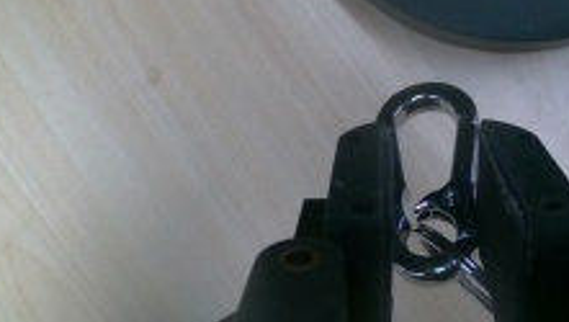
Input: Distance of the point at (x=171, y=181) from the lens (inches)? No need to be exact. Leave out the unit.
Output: 8
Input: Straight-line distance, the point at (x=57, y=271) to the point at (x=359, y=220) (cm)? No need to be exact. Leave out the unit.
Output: 17
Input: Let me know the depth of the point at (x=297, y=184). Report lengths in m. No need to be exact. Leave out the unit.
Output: 0.20
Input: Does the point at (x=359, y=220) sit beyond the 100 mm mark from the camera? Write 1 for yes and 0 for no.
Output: 0
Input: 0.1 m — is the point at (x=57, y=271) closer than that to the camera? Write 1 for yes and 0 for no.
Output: 0
